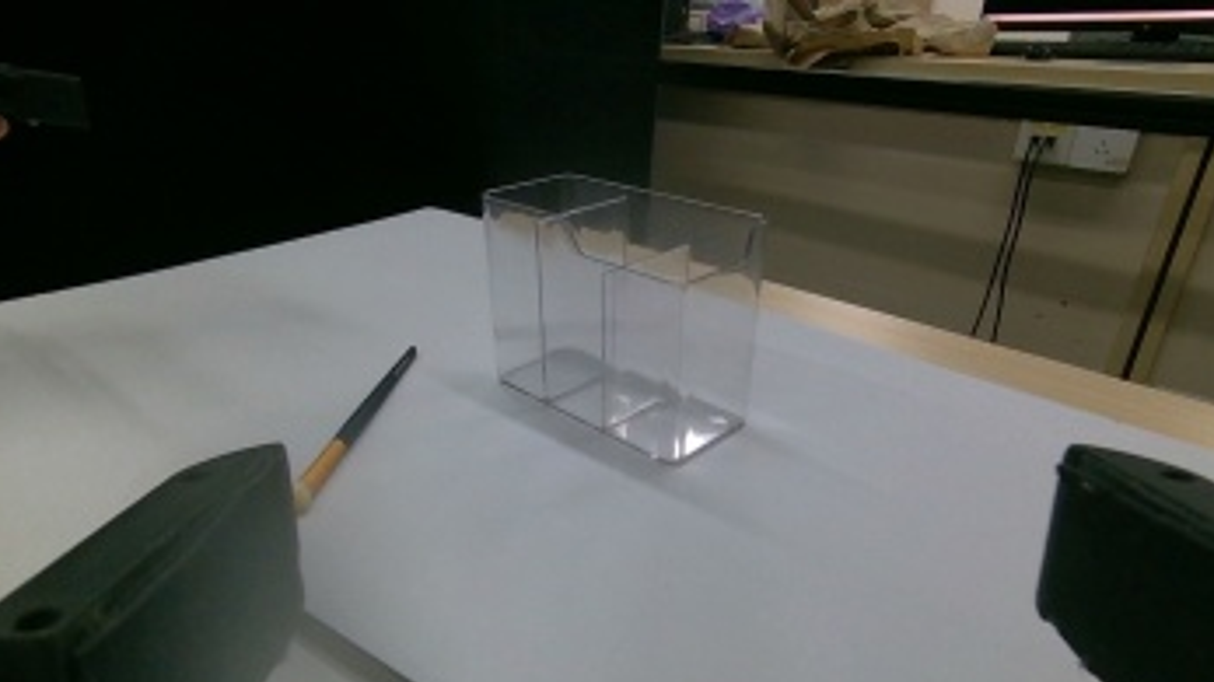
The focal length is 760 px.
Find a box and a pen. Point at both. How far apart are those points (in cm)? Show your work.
Box: pixel (631, 302), depth ≈ 31.3 cm
Pen: pixel (323, 466), depth ≈ 33.0 cm
Offset across the image ≈ 15.0 cm
Depth offset = 33.0 - 31.3 = 1.7 cm
Straight-line distance = sqrt(offset across the image^2 + depth offset^2) = sqrt(15.0^2 + 1.7^2) = 15.1 cm
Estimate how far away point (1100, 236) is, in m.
1.259
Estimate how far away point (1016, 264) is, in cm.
135.8
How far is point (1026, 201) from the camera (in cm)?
130.6
